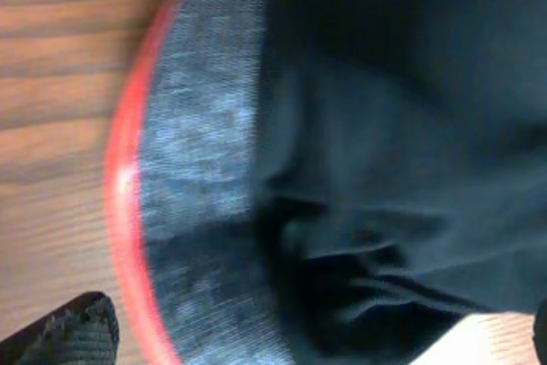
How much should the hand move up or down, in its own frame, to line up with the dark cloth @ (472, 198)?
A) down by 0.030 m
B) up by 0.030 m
A)
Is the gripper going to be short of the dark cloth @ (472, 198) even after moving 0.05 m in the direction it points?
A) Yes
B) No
A)
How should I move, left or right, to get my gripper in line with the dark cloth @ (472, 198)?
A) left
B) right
B)
